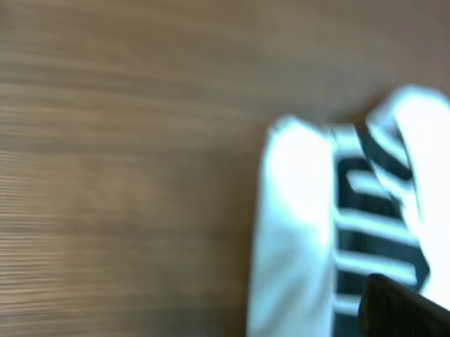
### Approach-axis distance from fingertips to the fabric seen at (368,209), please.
18.3 cm.

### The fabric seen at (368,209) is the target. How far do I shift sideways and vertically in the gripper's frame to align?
15.2 cm to the right / 10.1 cm down.

